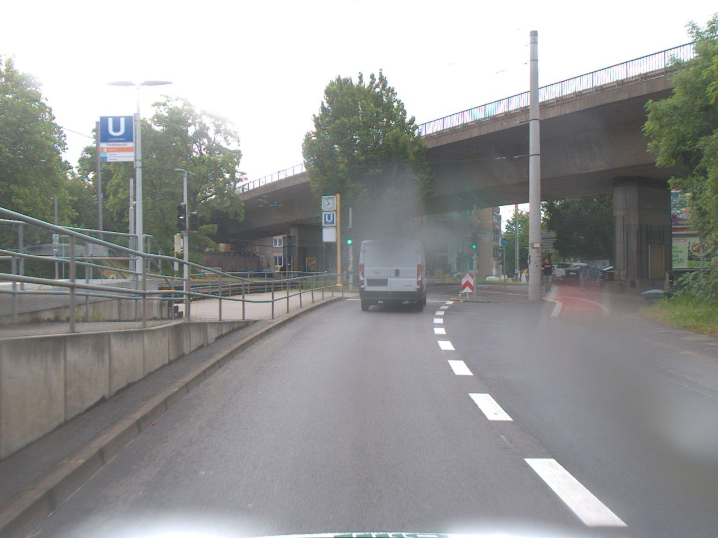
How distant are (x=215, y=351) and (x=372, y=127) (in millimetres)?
30805

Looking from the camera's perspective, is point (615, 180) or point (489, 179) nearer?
point (615, 180)

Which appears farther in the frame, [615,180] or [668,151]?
[615,180]

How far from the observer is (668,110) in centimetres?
2035

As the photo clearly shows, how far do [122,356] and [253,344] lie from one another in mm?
5753

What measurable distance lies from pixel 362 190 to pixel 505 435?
32.1m

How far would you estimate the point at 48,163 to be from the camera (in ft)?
156

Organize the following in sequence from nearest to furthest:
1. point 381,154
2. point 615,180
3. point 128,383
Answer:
1. point 128,383
2. point 381,154
3. point 615,180

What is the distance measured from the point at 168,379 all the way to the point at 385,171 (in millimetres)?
32168

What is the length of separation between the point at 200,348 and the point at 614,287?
1401 inches

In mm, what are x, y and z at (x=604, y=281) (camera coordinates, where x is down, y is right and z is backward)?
(701, 14011, -41472)

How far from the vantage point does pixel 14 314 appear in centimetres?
889

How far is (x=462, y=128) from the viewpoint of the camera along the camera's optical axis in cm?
4577

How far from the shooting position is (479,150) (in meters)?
48.0

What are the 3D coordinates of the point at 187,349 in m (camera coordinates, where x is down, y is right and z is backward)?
(1.12, -2.49, -10.53)

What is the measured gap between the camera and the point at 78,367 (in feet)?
20.7

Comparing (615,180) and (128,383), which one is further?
(615,180)

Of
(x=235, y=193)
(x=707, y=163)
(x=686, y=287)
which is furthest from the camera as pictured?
(x=235, y=193)

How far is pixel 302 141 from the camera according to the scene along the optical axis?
40434 millimetres

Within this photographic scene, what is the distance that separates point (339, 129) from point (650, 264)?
781 inches

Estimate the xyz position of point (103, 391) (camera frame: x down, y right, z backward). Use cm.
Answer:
(112, -245, -695)

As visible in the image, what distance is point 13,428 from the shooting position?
4959 millimetres

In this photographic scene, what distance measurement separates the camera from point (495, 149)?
1873 inches
